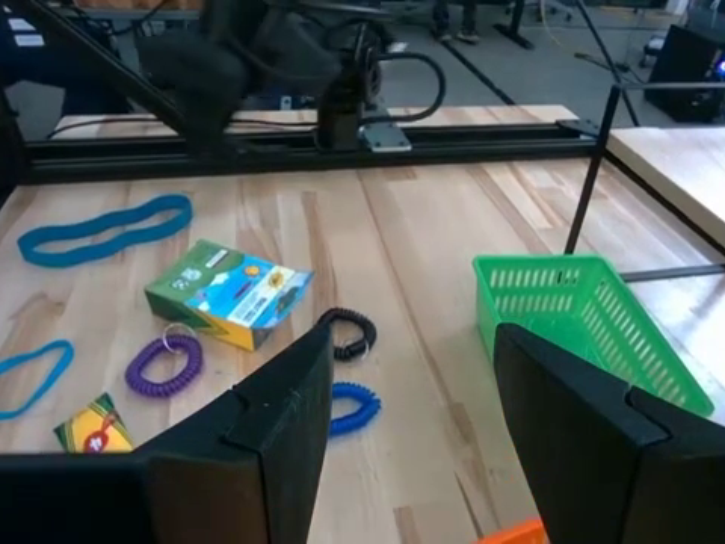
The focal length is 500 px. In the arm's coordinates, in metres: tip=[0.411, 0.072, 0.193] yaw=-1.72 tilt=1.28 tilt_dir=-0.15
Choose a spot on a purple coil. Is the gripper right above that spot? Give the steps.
Purple coil: pixel (180, 342)
Where the gripper would land: below the image
Error right in the image ≈ -0.159 m
Error up in the image ≈ 0.180 m
Image right, in the arm's axes = (cos(yaw), sin(yaw)) = (cos(-1.72), sin(-1.72)) = (-0.149, -0.989)
Image up, in the arm's axes = (-sin(yaw), cos(yaw)) = (0.989, -0.149)
Move = error right × image right + error up × image up = -0.159 × (-0.149, -0.989) + 0.180 × (0.989, -0.149) = (0.202, 0.130) m
Target = tip + move = (0.411, 0.072) + (0.202, 0.130) = (0.613, 0.202) m
Length of the move = √(0.202² + 0.130²) = 0.240 m
Lined up (within 0.02 m)? 0.240 ≥ 0.02, so no
